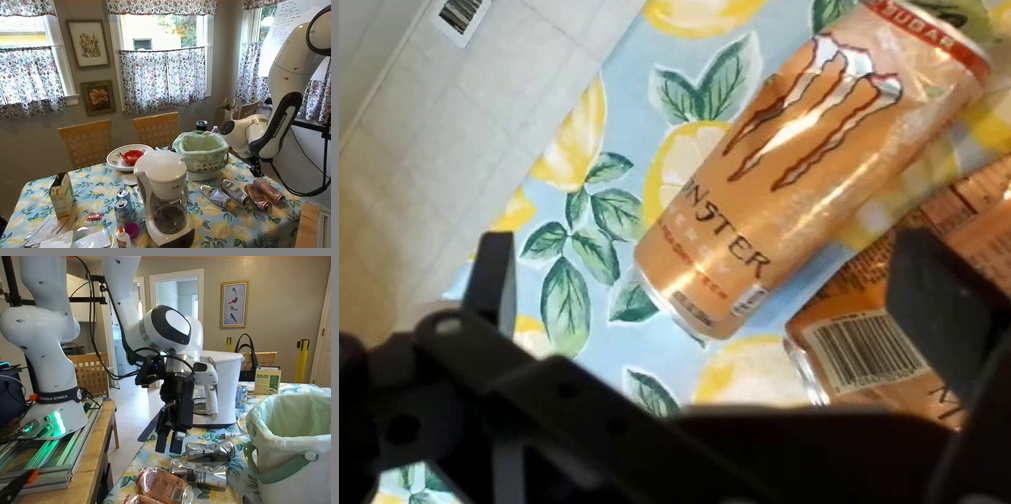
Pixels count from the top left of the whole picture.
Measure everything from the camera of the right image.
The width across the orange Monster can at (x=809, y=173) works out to 5.6cm.
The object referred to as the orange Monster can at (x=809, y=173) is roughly 14.6cm long.
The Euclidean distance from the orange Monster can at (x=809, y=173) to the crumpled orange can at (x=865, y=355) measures 6.8cm.
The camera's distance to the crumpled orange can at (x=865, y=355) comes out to 24.8cm.
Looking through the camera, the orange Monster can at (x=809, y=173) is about 25.5cm away.
